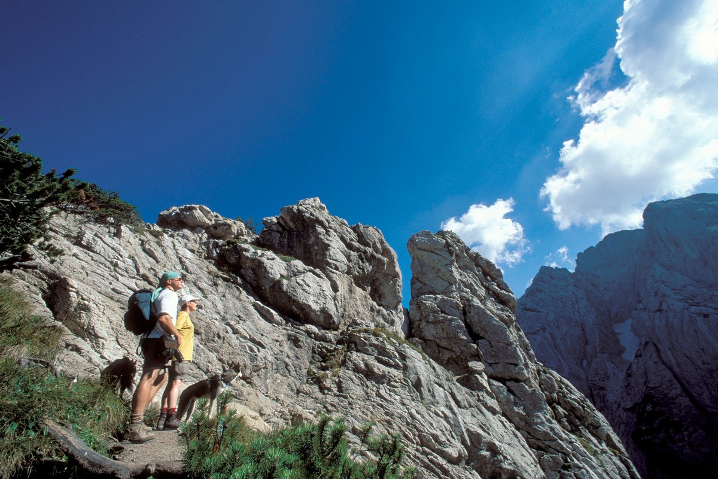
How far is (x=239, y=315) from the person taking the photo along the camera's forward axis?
46.9 ft

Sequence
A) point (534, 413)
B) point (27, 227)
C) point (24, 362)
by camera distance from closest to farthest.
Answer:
1. point (24, 362)
2. point (27, 227)
3. point (534, 413)

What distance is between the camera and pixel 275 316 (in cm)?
1523

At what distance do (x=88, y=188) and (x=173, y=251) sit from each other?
3.93 metres

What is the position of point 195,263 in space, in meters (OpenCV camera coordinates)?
(-7.44, 1.08, 15.41)

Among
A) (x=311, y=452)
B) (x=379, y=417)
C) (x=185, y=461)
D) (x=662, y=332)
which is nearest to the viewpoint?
(x=185, y=461)

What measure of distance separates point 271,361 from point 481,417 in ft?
36.3

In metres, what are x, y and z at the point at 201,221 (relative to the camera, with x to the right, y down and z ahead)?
(-8.25, -0.96, 17.80)

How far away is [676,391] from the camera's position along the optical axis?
2124 inches

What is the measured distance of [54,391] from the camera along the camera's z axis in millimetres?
4461

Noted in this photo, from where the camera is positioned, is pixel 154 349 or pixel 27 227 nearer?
pixel 154 349

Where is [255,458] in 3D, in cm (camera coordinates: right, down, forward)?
(-99, 210, 325)

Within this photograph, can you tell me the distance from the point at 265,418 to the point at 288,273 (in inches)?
301

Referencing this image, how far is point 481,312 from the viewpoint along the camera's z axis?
2609 cm

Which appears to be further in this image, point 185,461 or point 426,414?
point 426,414

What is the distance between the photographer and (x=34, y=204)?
317 inches

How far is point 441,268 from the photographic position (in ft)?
98.2

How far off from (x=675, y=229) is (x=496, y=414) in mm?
88491

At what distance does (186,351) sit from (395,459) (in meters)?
4.09

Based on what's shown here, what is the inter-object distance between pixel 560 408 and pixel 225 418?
2881cm

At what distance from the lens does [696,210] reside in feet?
257

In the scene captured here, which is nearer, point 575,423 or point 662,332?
point 575,423

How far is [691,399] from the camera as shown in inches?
2078
